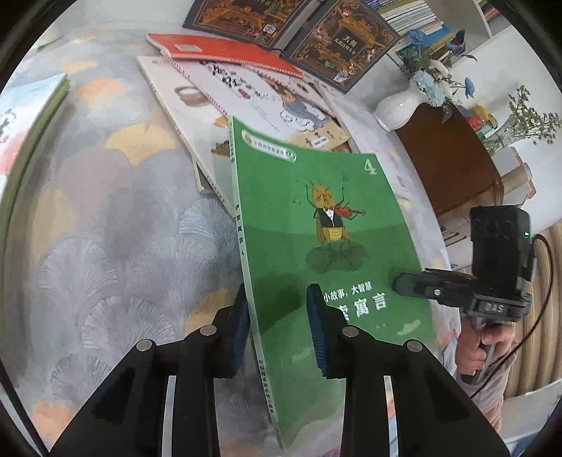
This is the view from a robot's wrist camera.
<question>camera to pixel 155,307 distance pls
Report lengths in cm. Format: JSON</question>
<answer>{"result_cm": 10.0}</answer>
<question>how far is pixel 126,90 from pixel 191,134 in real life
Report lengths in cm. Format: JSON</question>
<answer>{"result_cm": 9.7}</answer>
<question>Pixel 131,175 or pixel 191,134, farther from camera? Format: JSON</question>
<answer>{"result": "pixel 191,134"}</answer>
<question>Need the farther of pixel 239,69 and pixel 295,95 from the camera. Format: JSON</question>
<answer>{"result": "pixel 295,95"}</answer>
